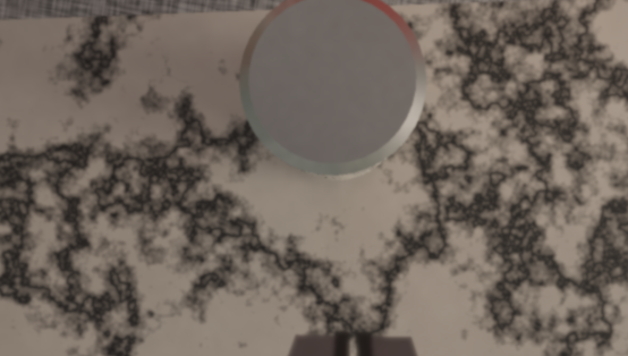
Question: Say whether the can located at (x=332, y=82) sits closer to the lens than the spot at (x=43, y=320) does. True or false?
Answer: True

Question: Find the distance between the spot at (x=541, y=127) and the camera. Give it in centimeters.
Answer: 32.8 cm

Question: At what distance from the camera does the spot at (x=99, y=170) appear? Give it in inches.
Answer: 13.4 in

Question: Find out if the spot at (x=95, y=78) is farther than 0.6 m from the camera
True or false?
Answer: False

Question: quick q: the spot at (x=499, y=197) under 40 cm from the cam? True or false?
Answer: True

